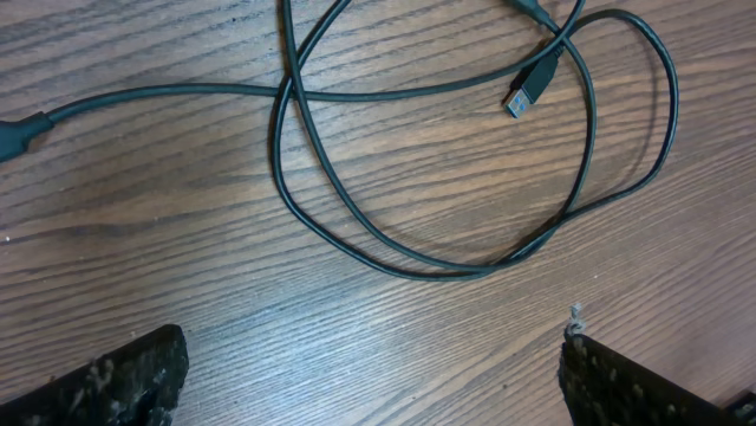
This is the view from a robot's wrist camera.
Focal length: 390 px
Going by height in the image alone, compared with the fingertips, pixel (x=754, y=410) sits lower.
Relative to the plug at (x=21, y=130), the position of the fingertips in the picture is lower.
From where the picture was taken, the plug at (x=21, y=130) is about 15.0 centimeters away.
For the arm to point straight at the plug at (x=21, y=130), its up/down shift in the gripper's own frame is 3.6 centimeters up.
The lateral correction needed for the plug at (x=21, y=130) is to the left.
